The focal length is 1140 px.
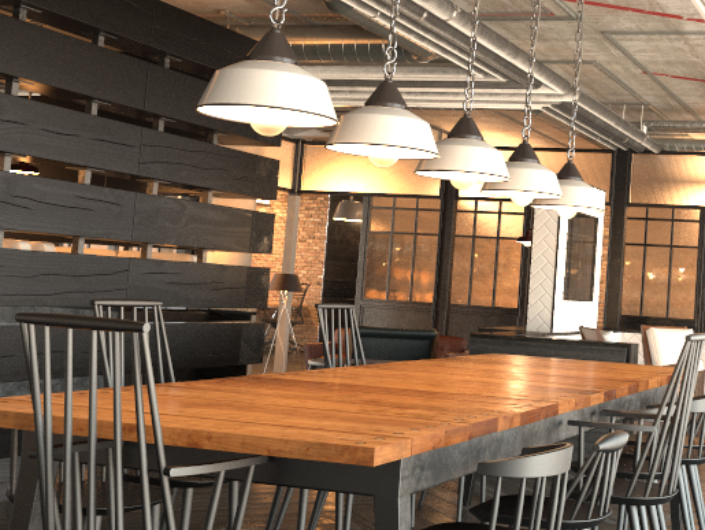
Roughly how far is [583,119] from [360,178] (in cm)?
393

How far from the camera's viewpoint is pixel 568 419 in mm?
3927

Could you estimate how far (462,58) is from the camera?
8.04m

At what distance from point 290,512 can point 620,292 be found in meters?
6.83

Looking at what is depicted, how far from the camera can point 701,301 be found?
1245 centimetres

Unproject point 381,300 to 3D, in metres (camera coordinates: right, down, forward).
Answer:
(0.40, 0.43, 14.32)

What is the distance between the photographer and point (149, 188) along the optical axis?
7.50 meters

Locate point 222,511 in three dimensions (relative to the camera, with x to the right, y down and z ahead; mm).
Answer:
(-579, 1180, 5831)

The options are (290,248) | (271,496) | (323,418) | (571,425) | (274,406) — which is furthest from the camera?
(290,248)

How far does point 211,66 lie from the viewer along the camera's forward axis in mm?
7701

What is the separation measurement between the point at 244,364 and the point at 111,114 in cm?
208

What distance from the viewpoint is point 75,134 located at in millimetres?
6688

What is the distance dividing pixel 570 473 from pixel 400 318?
7.04 m

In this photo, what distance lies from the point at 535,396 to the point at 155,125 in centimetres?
429

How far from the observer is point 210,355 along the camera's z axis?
791 centimetres

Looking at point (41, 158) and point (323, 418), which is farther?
point (41, 158)

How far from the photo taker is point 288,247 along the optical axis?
13.7m

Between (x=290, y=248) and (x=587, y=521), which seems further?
(x=290, y=248)

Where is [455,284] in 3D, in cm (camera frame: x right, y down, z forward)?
(126, 23, 1389)

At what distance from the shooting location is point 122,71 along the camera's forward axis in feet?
22.9

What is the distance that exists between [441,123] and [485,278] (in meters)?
1.95

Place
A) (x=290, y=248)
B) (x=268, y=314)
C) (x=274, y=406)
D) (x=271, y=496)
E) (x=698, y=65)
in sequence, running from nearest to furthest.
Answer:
(x=274, y=406)
(x=271, y=496)
(x=698, y=65)
(x=290, y=248)
(x=268, y=314)

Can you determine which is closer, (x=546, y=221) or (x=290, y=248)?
(x=546, y=221)
